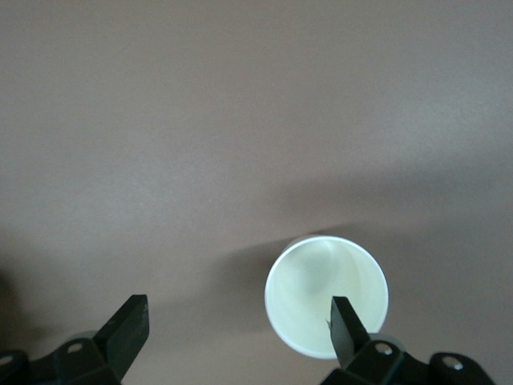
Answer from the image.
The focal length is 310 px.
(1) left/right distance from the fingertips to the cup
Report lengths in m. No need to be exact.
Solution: Right 0.06 m
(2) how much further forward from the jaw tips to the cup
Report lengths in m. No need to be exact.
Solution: 0.11 m
